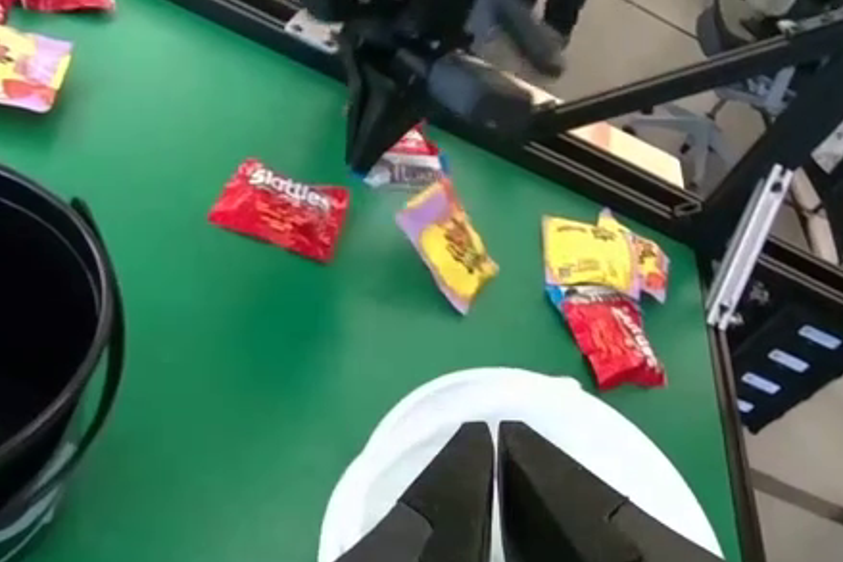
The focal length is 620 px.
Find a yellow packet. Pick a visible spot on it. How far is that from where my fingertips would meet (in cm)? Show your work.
Where the fingertips would meet: at (499, 453), depth ≈ 11.0 cm
Yellow packet: at (588, 259), depth ≈ 50.6 cm
Forward = object depth - fingertip depth = 50.6 - 11.0 = 39.6 cm
Right of the fingertips ≈ 10.9 cm
Down from the fingertips ≈ -8.8 cm
Distance = √(forward² + right² + down²) = √(39.6² + 10.9² + (-8.8)²) = 42.0 cm
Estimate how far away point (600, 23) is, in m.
3.506
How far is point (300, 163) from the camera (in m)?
0.471
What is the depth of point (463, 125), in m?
0.572
